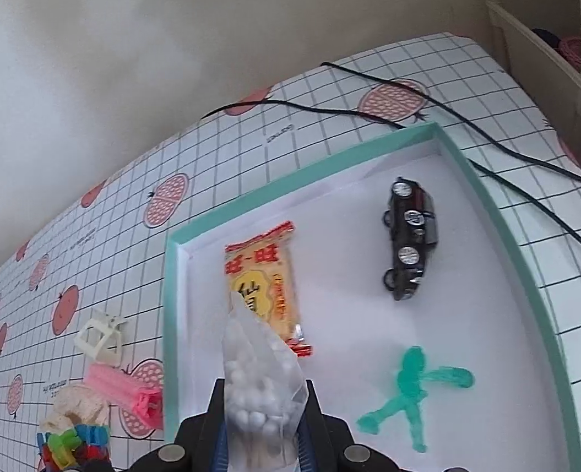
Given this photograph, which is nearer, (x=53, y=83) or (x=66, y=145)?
(x=53, y=83)

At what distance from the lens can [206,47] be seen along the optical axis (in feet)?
1.321

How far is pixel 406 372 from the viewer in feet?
0.526

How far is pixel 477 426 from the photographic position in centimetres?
13.7

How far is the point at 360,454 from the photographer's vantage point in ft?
0.230

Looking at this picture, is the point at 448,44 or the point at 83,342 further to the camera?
the point at 448,44

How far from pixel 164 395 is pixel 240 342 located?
5.42 inches

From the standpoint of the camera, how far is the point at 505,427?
0.425 ft

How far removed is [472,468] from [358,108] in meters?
0.293

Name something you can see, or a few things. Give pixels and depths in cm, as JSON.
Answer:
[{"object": "rice cracker packet", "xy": [267, 285], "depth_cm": 20.6}, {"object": "black toy car", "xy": [411, 237], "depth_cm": 17.7}, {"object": "box", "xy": [522, 271], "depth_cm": 14.9}]

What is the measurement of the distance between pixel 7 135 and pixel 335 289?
2.038 ft

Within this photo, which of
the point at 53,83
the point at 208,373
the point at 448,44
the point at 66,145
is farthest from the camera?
the point at 66,145

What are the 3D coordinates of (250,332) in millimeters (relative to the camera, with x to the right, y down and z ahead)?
(-12, 30, 102)

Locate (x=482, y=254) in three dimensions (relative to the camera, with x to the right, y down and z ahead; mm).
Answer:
(118, 6, 184)

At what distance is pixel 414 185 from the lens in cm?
19.5

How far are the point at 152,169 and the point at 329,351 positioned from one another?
1.108 ft

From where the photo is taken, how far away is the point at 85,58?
37.6 cm

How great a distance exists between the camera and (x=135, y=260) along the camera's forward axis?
0.333 meters
